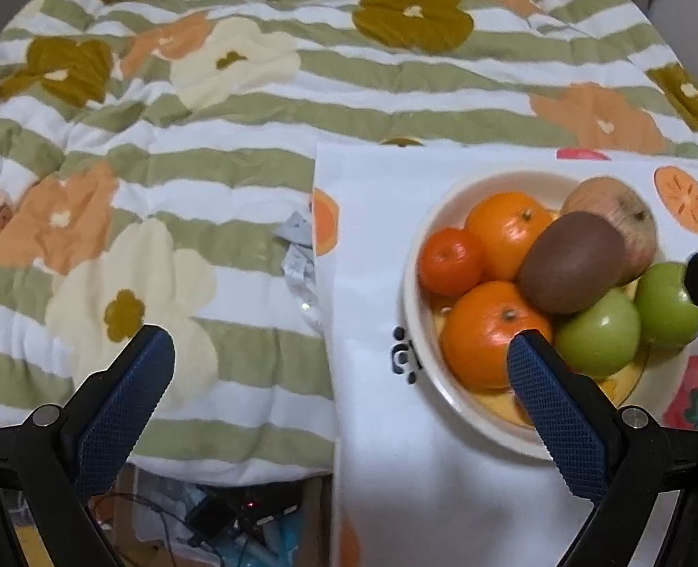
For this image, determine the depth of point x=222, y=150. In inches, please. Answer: 23.1in
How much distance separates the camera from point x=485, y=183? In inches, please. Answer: 10.2in
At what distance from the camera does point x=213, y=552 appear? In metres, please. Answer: 0.571m
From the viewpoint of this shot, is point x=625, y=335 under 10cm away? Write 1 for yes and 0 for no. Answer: 0
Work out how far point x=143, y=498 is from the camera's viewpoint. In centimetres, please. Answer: 57.8cm
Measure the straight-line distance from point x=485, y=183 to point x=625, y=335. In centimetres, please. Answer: 13.7cm
